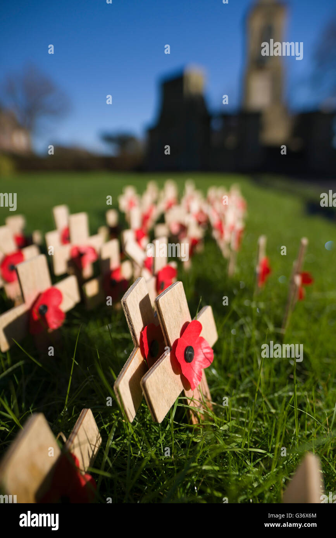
**In terms of distance from the camera, does point [34, 271] exceed the red poppy at [193, 353]?**
yes

**Depth estimate for the wooden cross at [135, 358], please. Use centimeters. A rough figure will do.**
20

**Roughly how much farther back than point [26, 317] is point [302, 364], in centimeters? A rough figure will do.**
5

**Measure the straight-line distance from the red poppy at [193, 353] to the wooden cross at [135, 358]. Use centimeters. A rough figure will do.**
3

**What distance is point [49, 363] from the camera at, in centimeters? A rough figure will do.**
29

